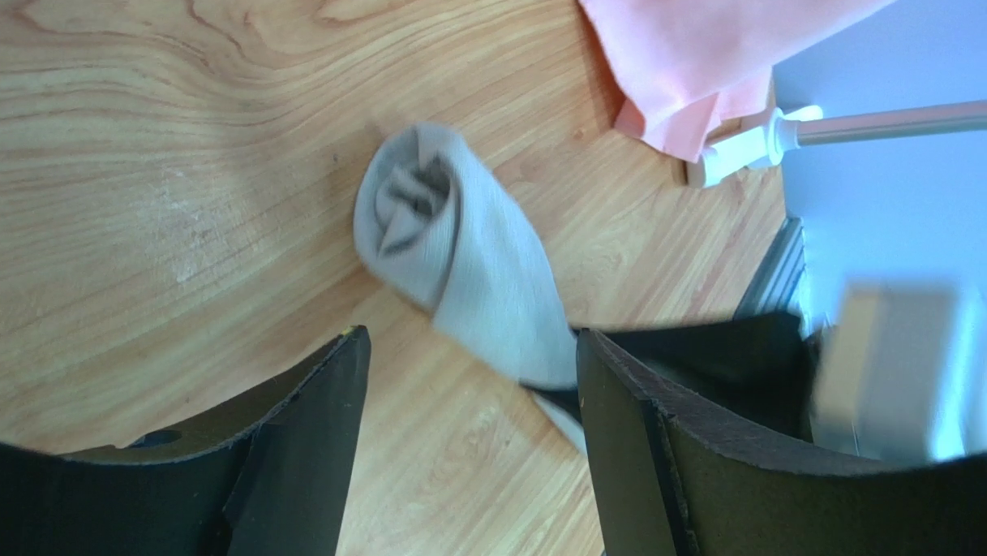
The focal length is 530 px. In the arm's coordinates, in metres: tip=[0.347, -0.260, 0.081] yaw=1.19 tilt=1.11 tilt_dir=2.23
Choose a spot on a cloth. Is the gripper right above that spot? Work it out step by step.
Cloth: pixel (444, 234)
Spot straight below the gripper: (342, 324)
Offset right in the picture: about 0.018 m
Offset up in the picture: about 0.033 m
Picture right, in the arm's axes = (cos(yaw), sin(yaw)) = (cos(1.19), sin(1.19)) = (0.372, 0.928)
Picture up, in the arm's axes = (-sin(yaw), cos(yaw)) = (-0.928, 0.372)
Move = offset right * picture right + offset up * picture up = 0.018 * (0.372, 0.928) + 0.033 * (-0.928, 0.372) = (-0.024, 0.029) m
Goal = tip + move = (0.347, -0.260) + (-0.024, 0.029) = (0.323, -0.231) m
Distance to move = sqrt((-0.024)^2 + 0.029^2) = 0.038 m
Lined up (within 0.02 m)? 0.038 >= 0.02, so no
